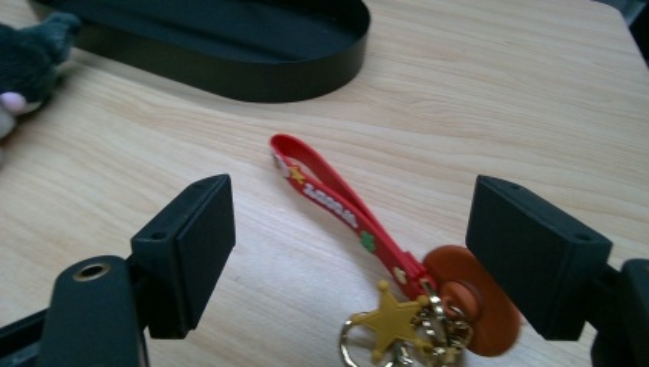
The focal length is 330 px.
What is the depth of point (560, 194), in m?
0.19
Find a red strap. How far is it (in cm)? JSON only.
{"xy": [325, 188], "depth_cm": 15.9}
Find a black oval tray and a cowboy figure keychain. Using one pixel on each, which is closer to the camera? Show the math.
Black oval tray: pixel (256, 49), depth ~ 26.7 cm
Cowboy figure keychain: pixel (458, 317), depth ~ 11.7 cm
Depths: 11.7 < 26.7
Answer: cowboy figure keychain
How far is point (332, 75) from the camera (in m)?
0.23
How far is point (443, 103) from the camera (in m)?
0.24
